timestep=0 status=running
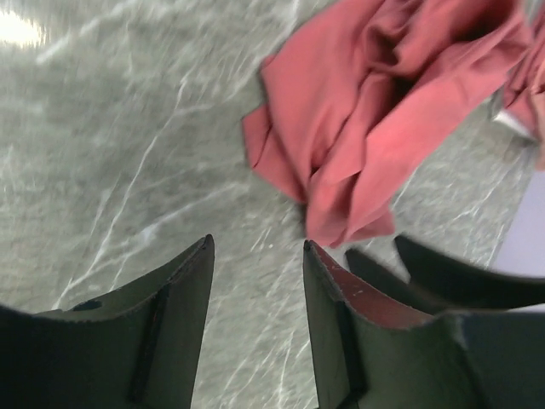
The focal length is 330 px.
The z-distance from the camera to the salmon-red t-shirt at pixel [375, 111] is 10.5 inches.
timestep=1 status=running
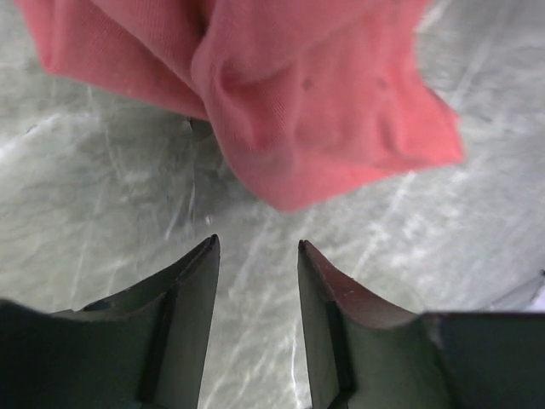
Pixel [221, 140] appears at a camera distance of 3.7 inches.
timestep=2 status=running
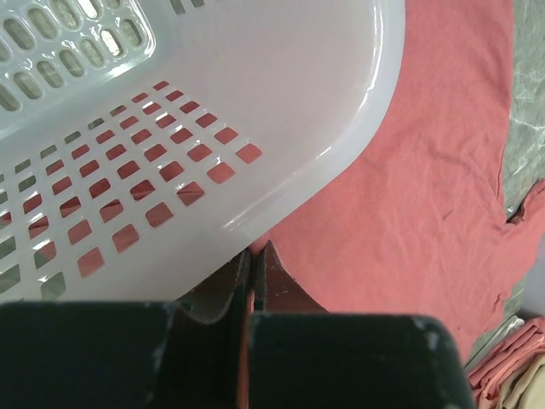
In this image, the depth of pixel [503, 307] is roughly 23.6 inches.
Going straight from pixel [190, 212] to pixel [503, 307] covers 27.3 inches.
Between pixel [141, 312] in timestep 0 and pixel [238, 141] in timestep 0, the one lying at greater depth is pixel [238, 141] in timestep 0.
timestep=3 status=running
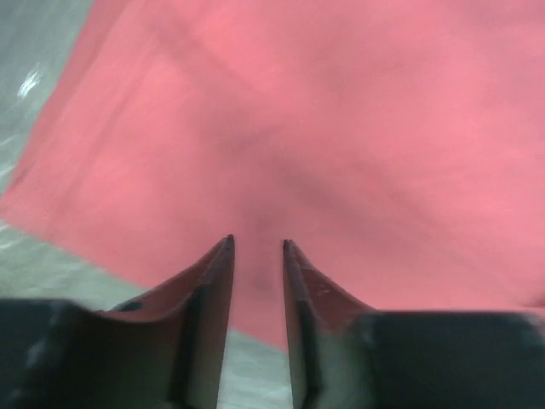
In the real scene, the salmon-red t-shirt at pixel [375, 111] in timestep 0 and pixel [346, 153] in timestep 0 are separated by 1.8 inches, point to point.
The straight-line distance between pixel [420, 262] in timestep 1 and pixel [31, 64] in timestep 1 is 12.4 inches.
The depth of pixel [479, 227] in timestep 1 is 13.5 inches.
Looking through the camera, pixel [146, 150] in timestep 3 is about 6.9 inches away.
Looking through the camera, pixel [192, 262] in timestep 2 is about 3.8 inches away.
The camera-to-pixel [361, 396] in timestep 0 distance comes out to 2.5 inches.
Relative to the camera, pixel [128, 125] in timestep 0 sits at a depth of 8.8 inches.
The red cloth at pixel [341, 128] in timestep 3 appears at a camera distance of 7.5 inches.
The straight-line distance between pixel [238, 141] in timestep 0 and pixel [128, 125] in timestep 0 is 3.4 inches.
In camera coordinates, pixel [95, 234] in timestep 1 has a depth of 5.6 inches.
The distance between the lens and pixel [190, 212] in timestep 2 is 4.1 inches.
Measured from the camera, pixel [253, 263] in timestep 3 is 8.3 inches away.
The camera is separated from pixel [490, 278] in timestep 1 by 17.2 inches.
